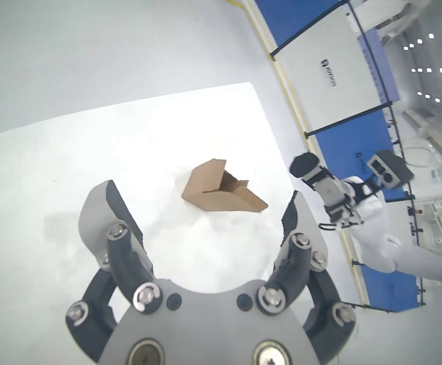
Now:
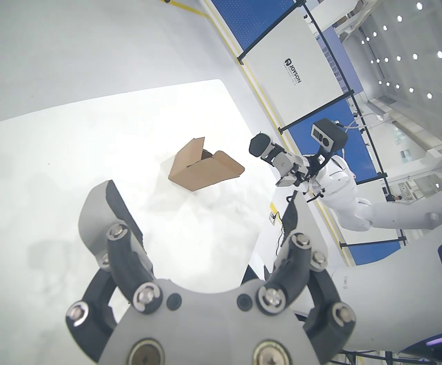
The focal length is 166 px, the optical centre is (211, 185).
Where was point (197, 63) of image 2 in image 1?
[226, 57]
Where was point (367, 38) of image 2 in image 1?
[411, 45]
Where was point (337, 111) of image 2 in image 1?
[372, 120]
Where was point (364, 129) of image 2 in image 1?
[397, 142]
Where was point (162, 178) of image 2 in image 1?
[175, 196]
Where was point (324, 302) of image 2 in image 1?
on the gripper
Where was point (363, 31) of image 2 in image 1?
[407, 36]
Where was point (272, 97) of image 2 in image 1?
[302, 98]
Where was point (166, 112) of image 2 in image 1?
[188, 121]
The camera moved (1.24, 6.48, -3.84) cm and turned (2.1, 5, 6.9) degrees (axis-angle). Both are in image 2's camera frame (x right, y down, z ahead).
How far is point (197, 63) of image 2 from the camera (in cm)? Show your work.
Same point in image 1: (226, 57)
Lens distortion: small
Corrected for the turn = (226, 57) rotated by (-2.1, -5, -6.9) degrees = (197, 66)
Shift in y = 66 - 63 = 3 px, too small to triangulate
Estimated depth ~ 184.8 cm
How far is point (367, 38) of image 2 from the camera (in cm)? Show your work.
Same point in image 1: (411, 45)
Lens distortion: too large to triangulate
Estimated depth ~ 326.5 cm
